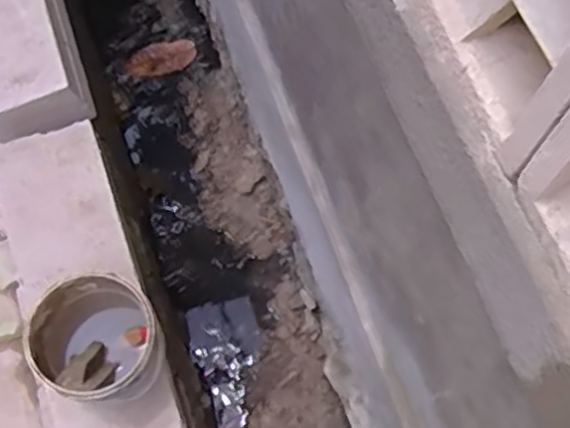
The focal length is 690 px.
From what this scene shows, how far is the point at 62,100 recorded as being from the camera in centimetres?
128.6

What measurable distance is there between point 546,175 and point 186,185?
4.470 feet

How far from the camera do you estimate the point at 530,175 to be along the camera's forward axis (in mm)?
441

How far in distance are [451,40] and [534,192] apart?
0.125 meters

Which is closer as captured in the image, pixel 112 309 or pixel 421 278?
pixel 421 278

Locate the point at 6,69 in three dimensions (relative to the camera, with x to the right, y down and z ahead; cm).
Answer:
(-51.5, -26.8, 126.3)

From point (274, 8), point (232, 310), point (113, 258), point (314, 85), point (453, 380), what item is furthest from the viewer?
point (232, 310)

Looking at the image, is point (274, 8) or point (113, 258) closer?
point (274, 8)

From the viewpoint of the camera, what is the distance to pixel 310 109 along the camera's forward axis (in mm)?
1016

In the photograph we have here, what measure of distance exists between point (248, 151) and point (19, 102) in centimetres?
62.3

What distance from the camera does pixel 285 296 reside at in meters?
1.628

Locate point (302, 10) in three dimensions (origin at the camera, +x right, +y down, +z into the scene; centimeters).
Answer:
(2.4, -27.6, 94.2)

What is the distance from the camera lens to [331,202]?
102.2 cm

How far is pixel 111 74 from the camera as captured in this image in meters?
1.836

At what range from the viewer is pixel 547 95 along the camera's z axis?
1.301 feet

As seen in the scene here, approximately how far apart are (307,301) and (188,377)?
33.3cm

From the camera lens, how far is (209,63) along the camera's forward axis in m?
1.812

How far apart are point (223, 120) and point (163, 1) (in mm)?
404

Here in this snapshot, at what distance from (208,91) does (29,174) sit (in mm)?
669

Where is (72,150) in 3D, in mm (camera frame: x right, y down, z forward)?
(-384, -114, 1237)

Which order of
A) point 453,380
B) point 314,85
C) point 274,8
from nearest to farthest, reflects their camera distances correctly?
point 453,380
point 314,85
point 274,8

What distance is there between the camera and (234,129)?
177.4cm
